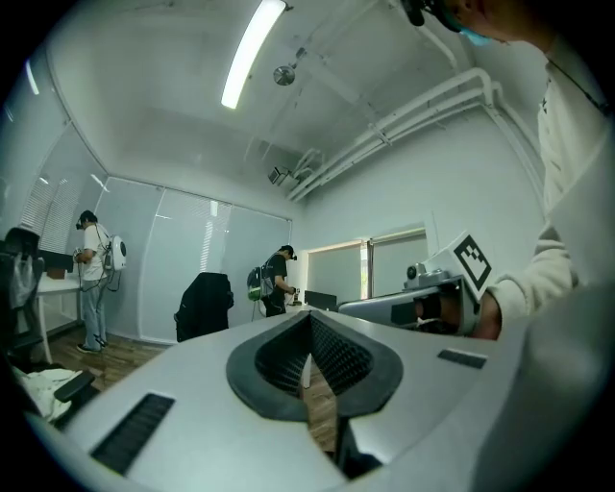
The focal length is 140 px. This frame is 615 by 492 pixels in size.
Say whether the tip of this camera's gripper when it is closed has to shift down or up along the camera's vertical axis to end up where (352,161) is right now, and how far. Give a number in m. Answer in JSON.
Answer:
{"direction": "up", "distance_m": 1.224}

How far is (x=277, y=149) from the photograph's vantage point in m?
3.040

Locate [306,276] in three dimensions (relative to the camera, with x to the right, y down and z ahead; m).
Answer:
(-0.052, 0.666, 2.895)

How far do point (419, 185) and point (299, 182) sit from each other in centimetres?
217.2

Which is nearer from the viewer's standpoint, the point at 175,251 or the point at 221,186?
the point at 175,251

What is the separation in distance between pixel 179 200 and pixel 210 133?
1598 millimetres

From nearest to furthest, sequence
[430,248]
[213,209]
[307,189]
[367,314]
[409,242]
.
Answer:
[367,314] < [430,248] < [409,242] < [213,209] < [307,189]

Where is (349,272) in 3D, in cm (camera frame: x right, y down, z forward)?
(59.3, 42.3, 205.2)

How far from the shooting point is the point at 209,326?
1077mm

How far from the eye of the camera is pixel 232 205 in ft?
7.901

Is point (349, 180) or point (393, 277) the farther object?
point (349, 180)

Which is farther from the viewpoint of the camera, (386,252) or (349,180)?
(349,180)

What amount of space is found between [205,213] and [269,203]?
1.225m

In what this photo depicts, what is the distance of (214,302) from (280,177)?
2.492 metres

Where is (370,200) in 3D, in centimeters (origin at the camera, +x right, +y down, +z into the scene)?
(83.1, -58.1, 182.6)

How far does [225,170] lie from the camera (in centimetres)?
238.6

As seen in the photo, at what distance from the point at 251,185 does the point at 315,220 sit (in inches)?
57.30

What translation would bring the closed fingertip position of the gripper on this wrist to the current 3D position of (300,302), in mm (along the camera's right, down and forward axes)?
(-156, 997, 2372)

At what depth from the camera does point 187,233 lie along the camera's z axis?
1.924m

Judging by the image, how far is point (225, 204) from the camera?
235.5cm

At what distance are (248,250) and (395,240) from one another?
89.67 inches

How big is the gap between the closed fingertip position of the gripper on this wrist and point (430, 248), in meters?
1.475

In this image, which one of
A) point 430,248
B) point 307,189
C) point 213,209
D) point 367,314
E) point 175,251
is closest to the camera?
point 367,314

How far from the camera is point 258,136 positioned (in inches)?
97.31

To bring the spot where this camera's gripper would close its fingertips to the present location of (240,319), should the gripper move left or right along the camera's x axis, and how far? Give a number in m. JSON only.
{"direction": "left", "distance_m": 1.135}

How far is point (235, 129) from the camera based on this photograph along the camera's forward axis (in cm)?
225.9

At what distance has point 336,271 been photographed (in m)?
2.260
